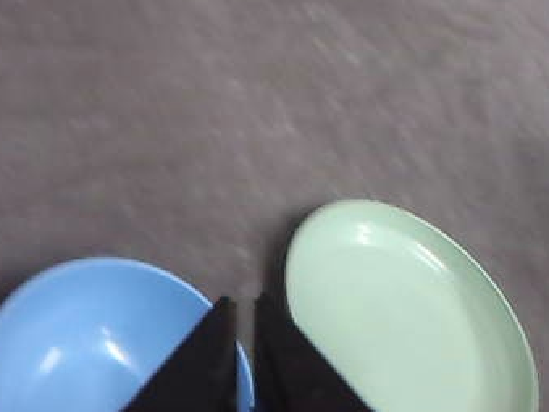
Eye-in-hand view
Question: closer one? the point at 152,315 / the plate located at 404,332
Answer: the point at 152,315

Question: Depth reading at the bowl located at 76,370? No need to be exact.
Answer: 394 millimeters

Question: Judging by depth only, is the point at 314,81 nearer to the viewer than the point at 65,92? (yes/no)
Answer: no

Question: Along the viewing direction, how far away is the point at 25,15? No need to be exact.
Answer: 541 millimeters

